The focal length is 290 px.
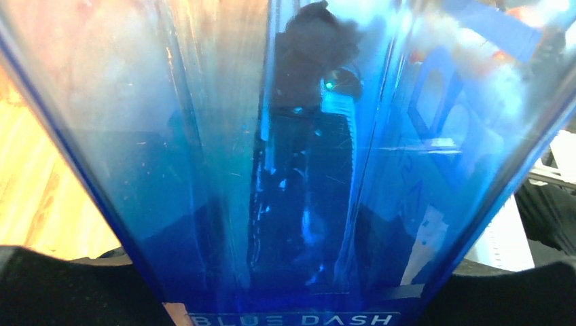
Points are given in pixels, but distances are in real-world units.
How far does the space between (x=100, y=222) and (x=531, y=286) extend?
0.42 meters

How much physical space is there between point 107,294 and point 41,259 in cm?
1.5

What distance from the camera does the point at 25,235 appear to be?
326mm

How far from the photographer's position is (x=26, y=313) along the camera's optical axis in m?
0.04

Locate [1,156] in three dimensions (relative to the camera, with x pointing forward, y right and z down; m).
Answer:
(0.346, -0.347, -0.011)

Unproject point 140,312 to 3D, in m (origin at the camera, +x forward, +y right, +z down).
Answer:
(0.064, -0.034, 0.032)

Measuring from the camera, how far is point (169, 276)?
0.231 ft

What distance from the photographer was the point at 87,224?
1.156 feet

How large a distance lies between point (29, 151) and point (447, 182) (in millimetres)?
465

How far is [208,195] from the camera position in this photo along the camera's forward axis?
6.4 cm

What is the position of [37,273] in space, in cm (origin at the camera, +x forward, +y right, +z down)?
(4.1, -3.6, 1.5)

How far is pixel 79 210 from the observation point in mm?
355

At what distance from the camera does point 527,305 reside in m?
0.04

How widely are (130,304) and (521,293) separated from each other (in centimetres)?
6.9

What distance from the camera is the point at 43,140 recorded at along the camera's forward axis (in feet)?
1.21

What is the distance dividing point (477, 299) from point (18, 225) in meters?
0.44

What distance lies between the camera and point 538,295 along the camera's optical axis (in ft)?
0.12
